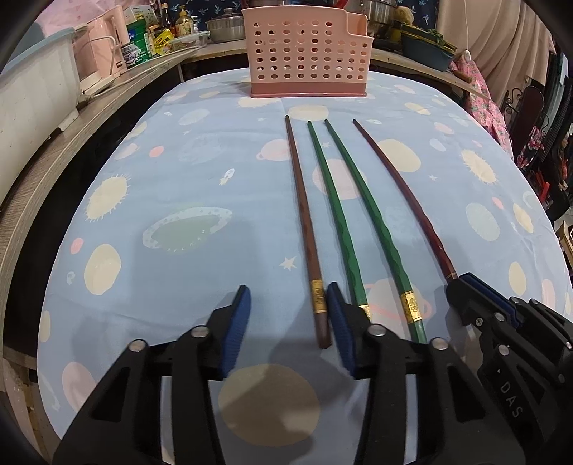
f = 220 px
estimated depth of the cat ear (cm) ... not found
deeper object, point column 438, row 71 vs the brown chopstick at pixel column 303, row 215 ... point column 438, row 71
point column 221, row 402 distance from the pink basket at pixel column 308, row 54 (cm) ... 37.2
